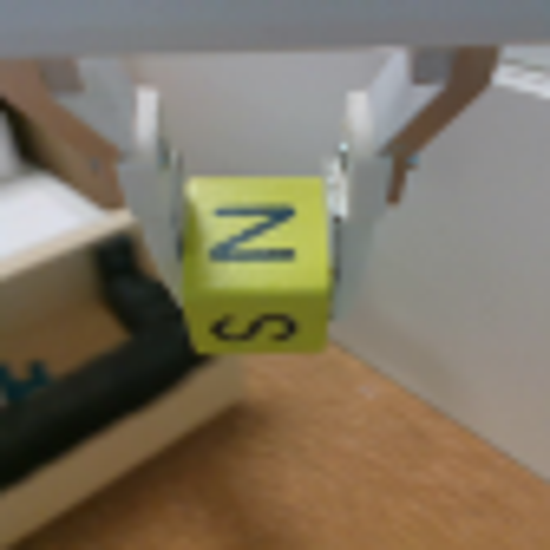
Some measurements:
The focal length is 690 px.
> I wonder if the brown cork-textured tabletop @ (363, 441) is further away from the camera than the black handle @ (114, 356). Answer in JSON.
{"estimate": true}
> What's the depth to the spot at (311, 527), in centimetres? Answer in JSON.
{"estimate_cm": 43.9}
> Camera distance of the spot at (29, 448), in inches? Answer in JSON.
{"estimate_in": 11.2}
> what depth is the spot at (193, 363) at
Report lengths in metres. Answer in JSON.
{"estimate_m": 0.331}
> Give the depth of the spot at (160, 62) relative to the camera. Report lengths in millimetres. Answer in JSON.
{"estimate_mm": 557}
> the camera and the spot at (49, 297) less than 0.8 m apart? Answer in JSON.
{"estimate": true}
